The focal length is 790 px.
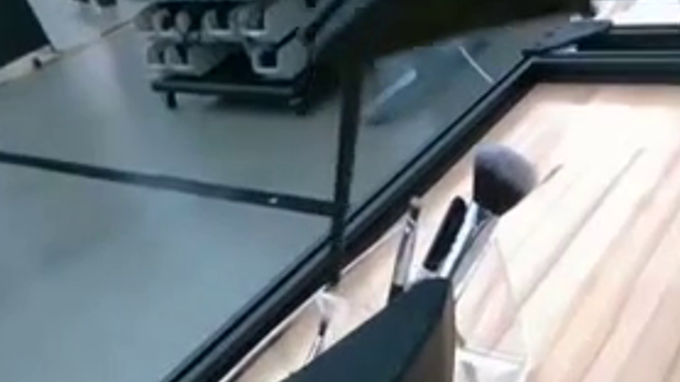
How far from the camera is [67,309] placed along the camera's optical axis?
2.399m

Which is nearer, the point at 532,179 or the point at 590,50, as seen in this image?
the point at 532,179

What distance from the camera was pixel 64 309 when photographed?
7.889 ft

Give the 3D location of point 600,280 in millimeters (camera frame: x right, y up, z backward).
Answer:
(139, -48, -407)

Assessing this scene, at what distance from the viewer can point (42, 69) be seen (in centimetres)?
484.2

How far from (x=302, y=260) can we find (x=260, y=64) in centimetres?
265.8

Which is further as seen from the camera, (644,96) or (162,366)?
(162,366)

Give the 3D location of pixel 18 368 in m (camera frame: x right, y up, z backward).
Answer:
(-0.785, -0.447, -2.220)

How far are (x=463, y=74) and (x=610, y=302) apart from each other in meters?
2.580

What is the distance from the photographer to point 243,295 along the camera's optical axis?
2.135m

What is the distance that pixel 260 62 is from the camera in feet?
10.154

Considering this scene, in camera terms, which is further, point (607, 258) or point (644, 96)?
point (644, 96)

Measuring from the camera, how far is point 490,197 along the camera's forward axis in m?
0.323

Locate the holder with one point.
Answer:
[473, 356]

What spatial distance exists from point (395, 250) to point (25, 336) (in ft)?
6.750

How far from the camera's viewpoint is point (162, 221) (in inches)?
105.62

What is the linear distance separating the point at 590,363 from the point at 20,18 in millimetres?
4648

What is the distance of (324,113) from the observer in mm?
3018
